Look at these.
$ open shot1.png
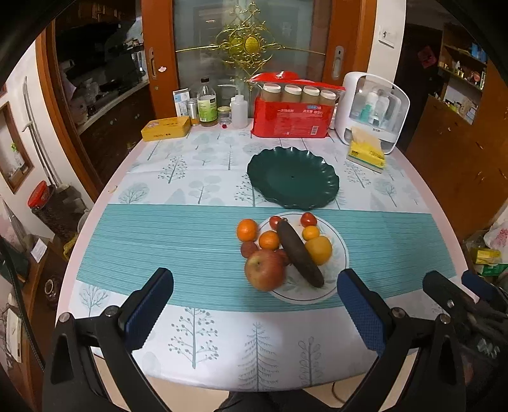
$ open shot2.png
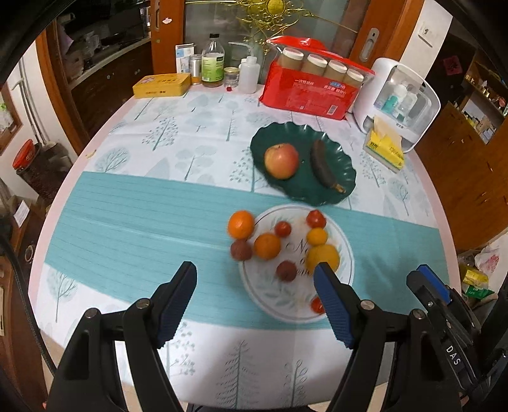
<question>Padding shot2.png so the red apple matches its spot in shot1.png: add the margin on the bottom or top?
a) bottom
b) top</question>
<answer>b) top</answer>
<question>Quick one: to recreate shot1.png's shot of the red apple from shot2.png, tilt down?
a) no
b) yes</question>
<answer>a) no</answer>
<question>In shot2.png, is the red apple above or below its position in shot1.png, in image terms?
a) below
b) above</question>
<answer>b) above</answer>
